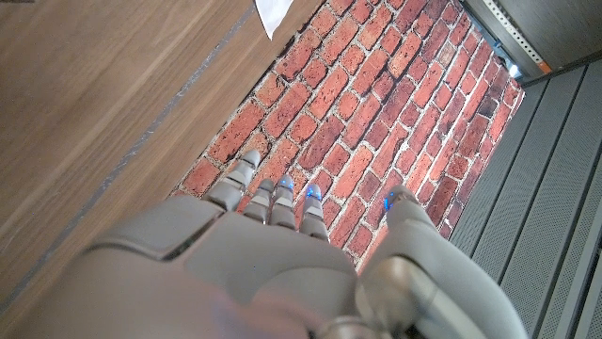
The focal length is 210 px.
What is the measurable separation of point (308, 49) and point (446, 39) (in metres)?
0.584

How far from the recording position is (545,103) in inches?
63.88

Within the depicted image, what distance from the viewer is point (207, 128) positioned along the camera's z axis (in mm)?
492

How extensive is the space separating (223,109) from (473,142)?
927 millimetres

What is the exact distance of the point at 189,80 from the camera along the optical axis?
12.42 inches

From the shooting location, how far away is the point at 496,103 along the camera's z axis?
0.870 m

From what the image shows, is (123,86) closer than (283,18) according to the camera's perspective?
Yes

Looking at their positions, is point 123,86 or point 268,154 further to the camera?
point 268,154

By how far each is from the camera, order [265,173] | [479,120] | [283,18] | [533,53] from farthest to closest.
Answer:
1. [533,53]
2. [479,120]
3. [265,173]
4. [283,18]

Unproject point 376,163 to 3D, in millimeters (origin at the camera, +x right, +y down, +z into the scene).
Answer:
(242, -42, 704)

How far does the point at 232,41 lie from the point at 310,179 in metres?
0.385

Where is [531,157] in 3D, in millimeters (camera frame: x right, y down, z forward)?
(1586, -124, 1459)

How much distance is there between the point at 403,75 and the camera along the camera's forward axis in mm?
756

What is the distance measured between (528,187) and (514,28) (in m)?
1.142

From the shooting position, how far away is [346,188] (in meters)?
0.668

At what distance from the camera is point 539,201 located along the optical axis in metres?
1.299

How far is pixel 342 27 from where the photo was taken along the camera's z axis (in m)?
0.701

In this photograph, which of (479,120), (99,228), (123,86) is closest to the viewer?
(123,86)

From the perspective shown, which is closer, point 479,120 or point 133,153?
point 133,153

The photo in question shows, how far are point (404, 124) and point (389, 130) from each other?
0.225 ft

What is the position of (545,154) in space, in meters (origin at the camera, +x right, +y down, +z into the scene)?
(1.625, -0.138, 1.414)

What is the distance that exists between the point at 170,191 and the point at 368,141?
0.597 m

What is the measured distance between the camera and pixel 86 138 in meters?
0.219
